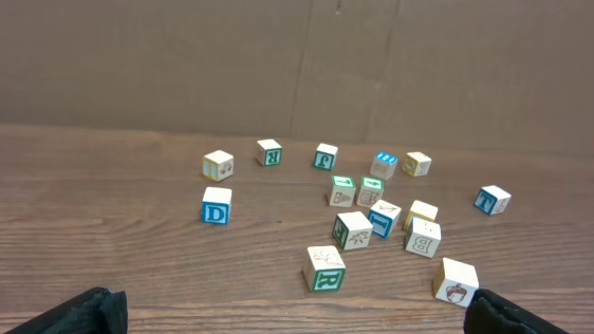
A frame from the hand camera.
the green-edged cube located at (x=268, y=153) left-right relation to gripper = left
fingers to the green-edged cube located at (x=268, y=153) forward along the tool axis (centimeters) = 41.9
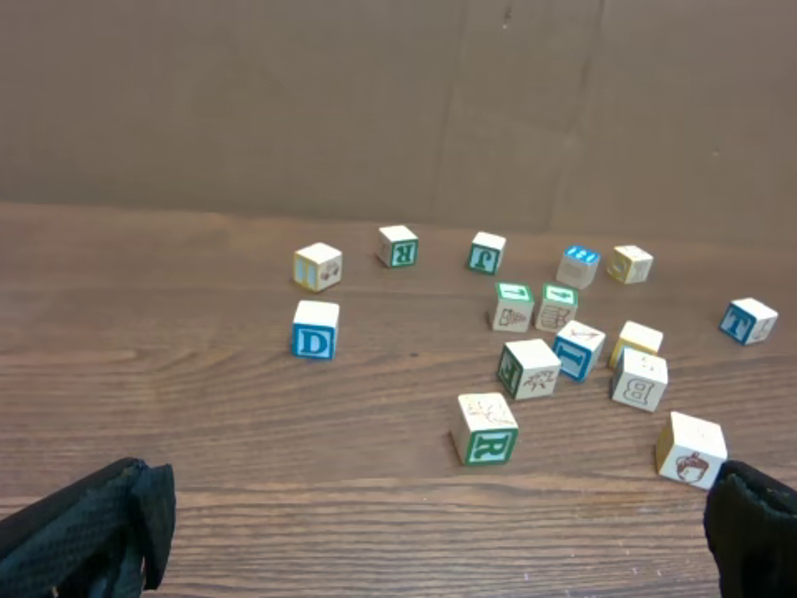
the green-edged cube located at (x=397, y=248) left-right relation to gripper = left
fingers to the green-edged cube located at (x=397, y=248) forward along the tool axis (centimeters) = 41.8
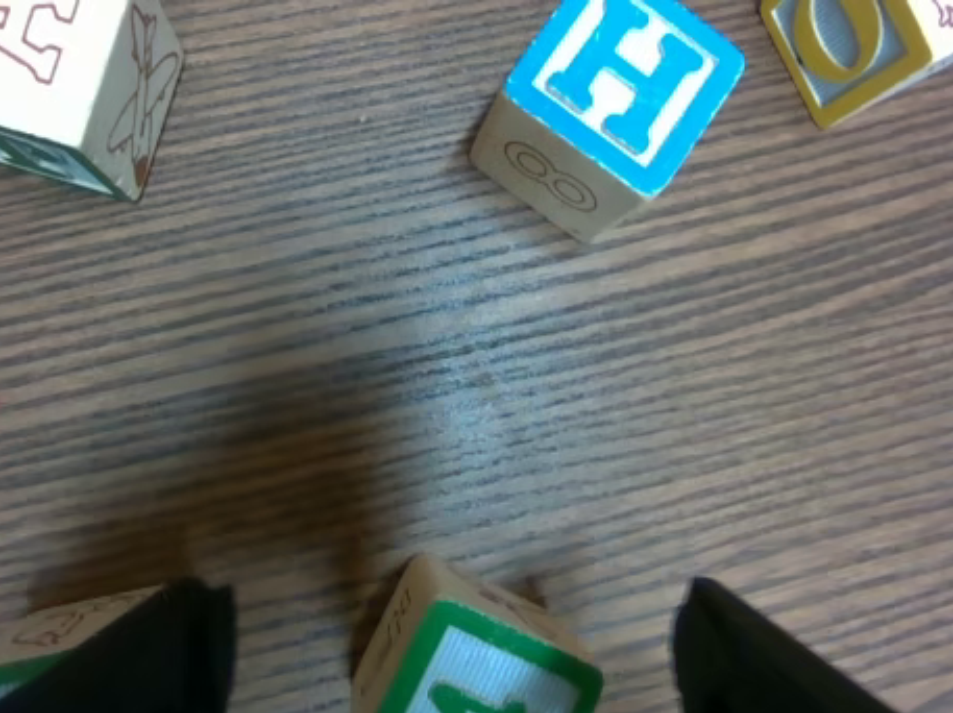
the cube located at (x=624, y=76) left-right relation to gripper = right
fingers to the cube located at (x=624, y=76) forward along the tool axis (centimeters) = 4.6
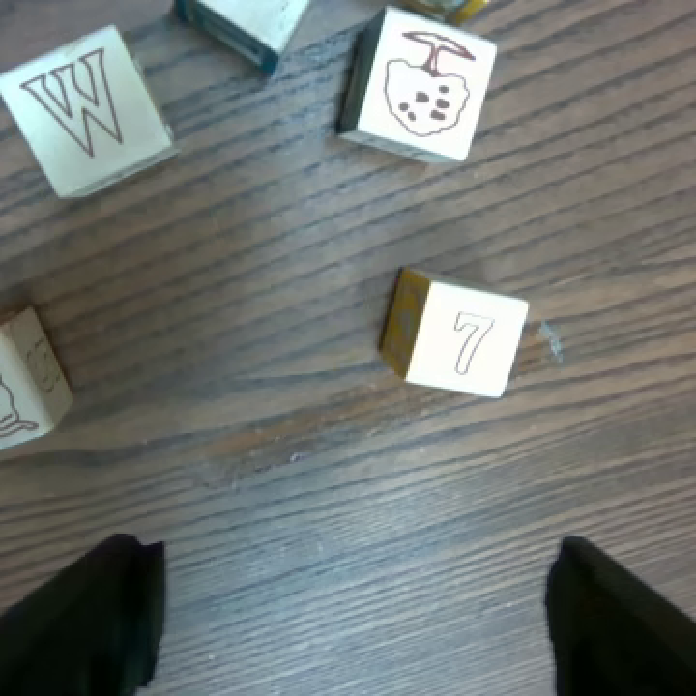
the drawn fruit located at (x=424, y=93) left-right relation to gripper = right
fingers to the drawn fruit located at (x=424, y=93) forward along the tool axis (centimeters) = 10.0
